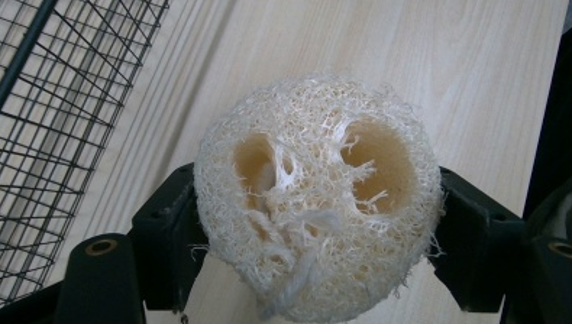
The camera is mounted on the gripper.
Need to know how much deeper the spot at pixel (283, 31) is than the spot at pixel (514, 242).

130 mm.

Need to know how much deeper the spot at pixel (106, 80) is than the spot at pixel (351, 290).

122 mm.

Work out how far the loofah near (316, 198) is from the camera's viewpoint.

63 mm.

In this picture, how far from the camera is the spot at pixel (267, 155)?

66 mm.

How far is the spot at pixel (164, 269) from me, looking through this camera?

67 mm.

